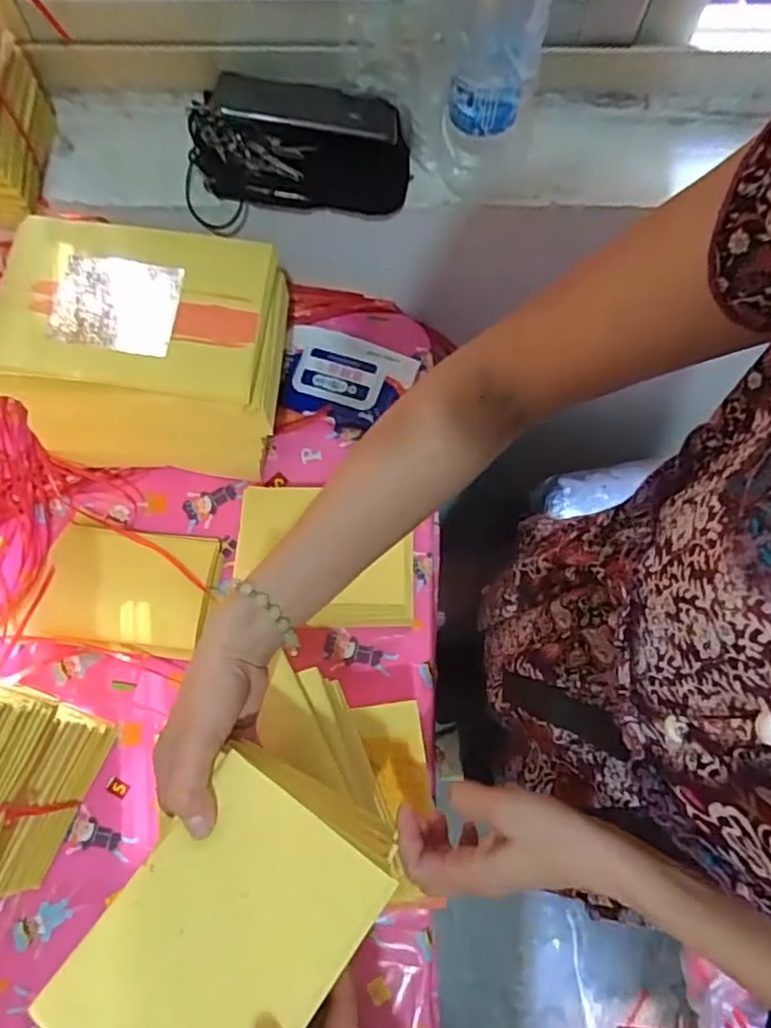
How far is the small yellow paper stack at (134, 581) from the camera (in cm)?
63.6
